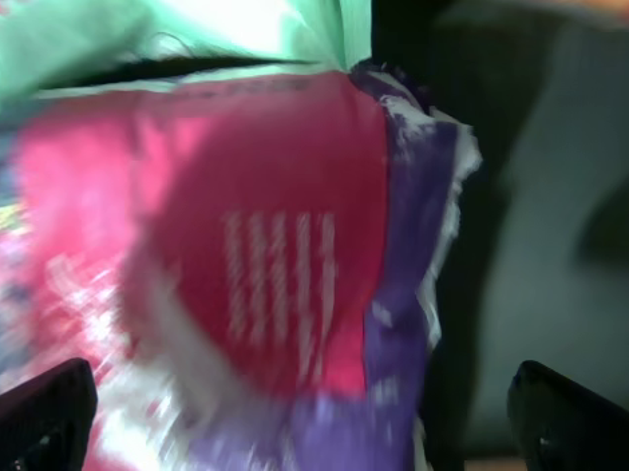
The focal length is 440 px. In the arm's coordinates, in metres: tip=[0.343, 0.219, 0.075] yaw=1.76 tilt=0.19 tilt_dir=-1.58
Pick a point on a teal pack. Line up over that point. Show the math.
Teal pack: pixel (11, 42)
Where the gripper would land: (294, 384)
Offset right in the picture ≈ -0.068 m
Offset up in the picture ≈ 0.068 m
Picture right, in the arm's axes = (cos(yaw), sin(yaw)) = (cos(1.76), sin(1.76)) = (-0.188, 0.982)
Picture up, in the arm's axes = (-sin(yaw), cos(yaw)) = (-0.982, -0.188)
Move = offset right × picture right + offset up × picture up = -0.068 × (-0.188, 0.982) + 0.068 × (-0.982, -0.188) = (-0.054, -0.080) m
Goal = tip + move = (0.343, 0.219) + (-0.054, -0.080) = (0.289, 0.139) m
Distance to move = √((-0.054)² + (-0.080)²) = 0.097 m
Lined up before moving (within 0.02 m)? 0.097 ≥ 0.02, so no
